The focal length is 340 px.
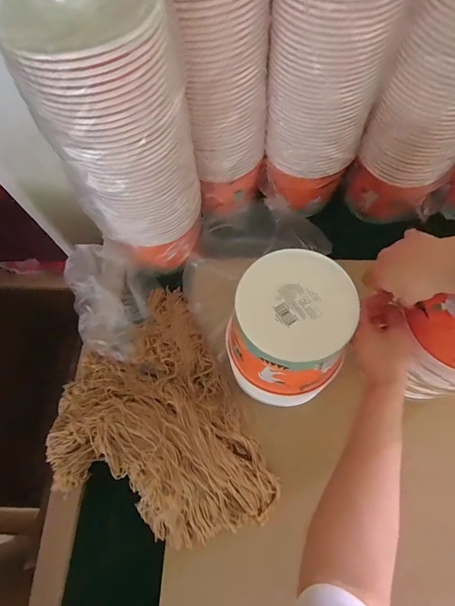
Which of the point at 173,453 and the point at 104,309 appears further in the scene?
the point at 104,309

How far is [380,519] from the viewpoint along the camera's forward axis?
1.136 feet

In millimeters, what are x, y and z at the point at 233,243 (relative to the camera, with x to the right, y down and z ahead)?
(11, -114, 651)

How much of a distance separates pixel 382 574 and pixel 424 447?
1.133 ft

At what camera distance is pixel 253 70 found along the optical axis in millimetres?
452

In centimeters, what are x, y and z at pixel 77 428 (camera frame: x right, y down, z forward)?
(-23.5, 19.6, 53.6)

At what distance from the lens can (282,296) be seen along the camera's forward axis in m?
0.38

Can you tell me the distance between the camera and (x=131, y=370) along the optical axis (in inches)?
22.65

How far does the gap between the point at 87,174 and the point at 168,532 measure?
0.51 metres

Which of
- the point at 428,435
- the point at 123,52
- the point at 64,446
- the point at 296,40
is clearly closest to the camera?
the point at 123,52

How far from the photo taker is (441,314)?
14.97 inches

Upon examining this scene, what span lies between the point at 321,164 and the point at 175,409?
0.45 metres

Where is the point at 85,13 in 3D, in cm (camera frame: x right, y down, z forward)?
(-13.4, -27.4, 32.5)

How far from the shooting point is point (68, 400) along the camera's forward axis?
59.0 centimetres

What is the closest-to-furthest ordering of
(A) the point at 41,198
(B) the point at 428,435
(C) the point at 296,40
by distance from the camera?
(C) the point at 296,40
(B) the point at 428,435
(A) the point at 41,198

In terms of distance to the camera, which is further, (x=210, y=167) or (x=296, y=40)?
(x=210, y=167)

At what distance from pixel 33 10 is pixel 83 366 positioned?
1.615ft

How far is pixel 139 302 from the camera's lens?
647mm

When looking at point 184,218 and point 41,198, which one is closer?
point 184,218

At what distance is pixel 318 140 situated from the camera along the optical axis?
0.52 meters

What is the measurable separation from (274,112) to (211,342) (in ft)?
1.25

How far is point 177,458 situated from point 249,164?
1.597ft

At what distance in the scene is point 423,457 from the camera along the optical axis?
0.60 meters
